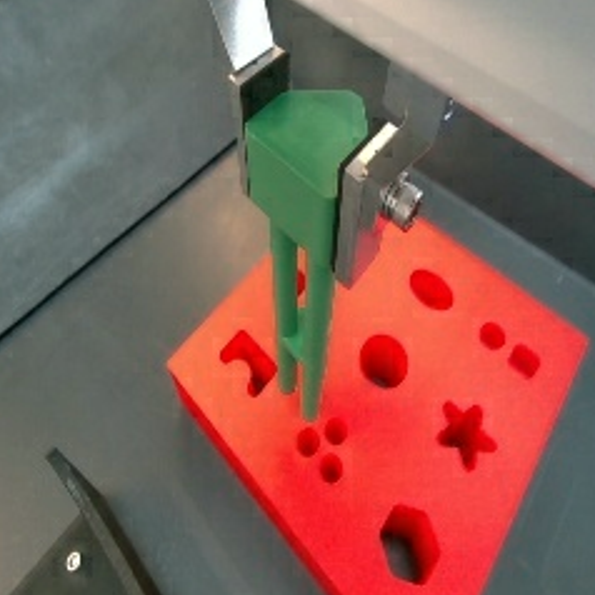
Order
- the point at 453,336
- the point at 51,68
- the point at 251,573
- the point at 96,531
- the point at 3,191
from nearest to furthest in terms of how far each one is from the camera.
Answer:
1. the point at 96,531
2. the point at 251,573
3. the point at 453,336
4. the point at 3,191
5. the point at 51,68

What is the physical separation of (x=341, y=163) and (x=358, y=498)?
18.7cm

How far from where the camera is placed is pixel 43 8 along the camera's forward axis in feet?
1.274

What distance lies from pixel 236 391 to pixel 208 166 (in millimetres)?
267

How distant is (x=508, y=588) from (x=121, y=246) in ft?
1.350

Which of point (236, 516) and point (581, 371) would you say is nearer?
point (236, 516)

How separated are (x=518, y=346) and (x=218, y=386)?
228 millimetres

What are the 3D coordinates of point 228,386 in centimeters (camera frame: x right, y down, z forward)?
(-5.0, 4.9, 28.4)

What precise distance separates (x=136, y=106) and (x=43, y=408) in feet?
0.847

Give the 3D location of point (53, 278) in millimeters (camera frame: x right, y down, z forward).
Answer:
(-245, -14, 382)

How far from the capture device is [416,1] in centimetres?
7.2

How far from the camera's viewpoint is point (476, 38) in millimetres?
67

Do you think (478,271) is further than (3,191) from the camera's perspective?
No

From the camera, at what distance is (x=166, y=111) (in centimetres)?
44.8

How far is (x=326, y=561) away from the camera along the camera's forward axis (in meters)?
0.231

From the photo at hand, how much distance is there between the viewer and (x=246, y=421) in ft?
0.889

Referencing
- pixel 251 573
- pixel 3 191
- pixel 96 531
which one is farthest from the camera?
pixel 3 191

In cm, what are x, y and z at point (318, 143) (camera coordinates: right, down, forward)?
(0.7, -3.6, 12.2)

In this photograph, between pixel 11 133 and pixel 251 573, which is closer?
pixel 251 573

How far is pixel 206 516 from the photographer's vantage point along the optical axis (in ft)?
0.946

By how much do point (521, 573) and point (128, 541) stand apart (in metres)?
0.275

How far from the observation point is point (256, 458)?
0.259 metres

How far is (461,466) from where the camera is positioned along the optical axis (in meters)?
0.257
